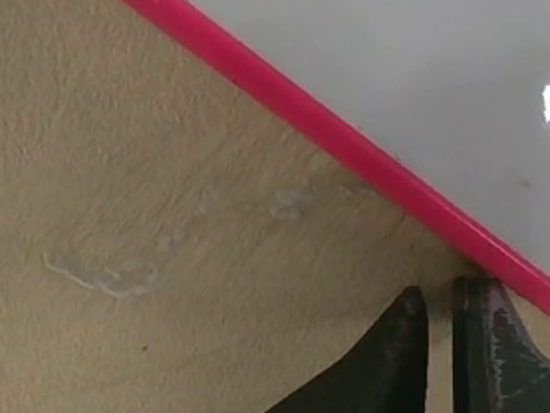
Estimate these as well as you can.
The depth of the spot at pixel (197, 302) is 15 centimetres.
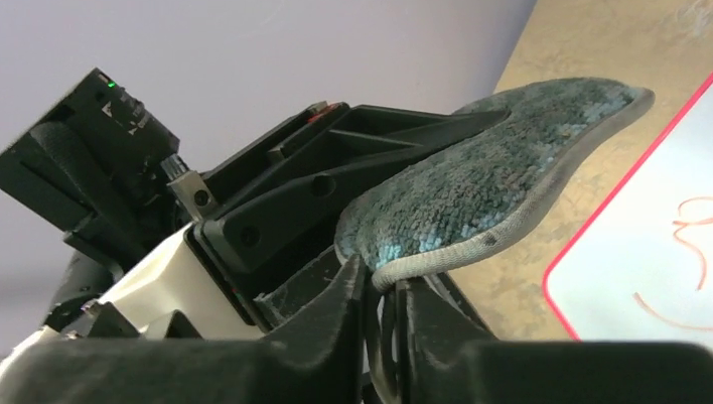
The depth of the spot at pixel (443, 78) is 57 centimetres.
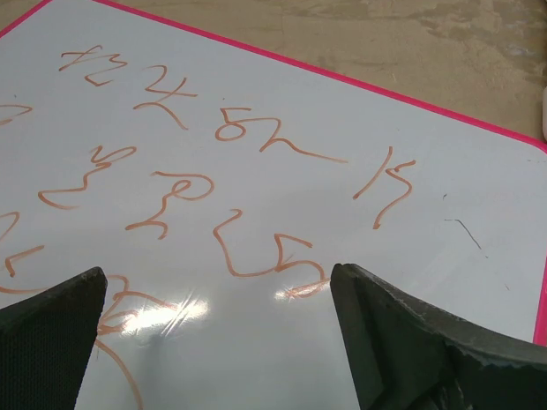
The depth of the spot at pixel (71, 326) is 11 centimetres.
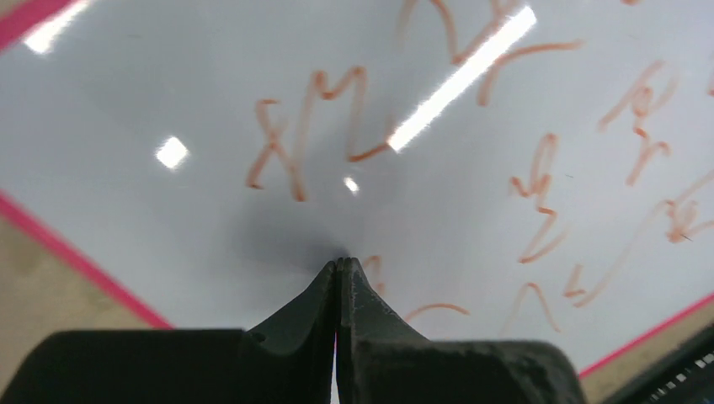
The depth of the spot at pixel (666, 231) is 19 centimetres.
